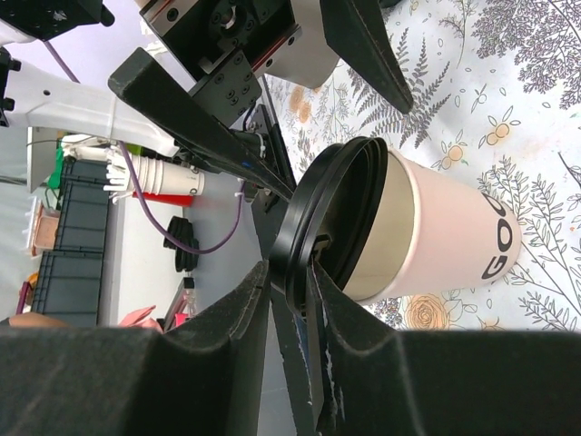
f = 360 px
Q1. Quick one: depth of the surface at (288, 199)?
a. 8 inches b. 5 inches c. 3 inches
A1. a

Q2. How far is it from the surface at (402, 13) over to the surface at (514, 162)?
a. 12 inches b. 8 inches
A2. b

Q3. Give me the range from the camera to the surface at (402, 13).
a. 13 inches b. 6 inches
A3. a

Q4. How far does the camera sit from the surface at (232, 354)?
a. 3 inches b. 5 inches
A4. a

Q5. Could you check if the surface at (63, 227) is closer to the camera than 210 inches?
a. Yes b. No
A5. a

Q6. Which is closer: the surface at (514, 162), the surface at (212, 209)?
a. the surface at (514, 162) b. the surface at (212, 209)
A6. a

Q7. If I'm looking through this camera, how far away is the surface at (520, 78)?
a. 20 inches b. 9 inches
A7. b

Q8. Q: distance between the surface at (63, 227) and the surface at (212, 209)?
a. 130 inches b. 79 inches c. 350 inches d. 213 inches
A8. b

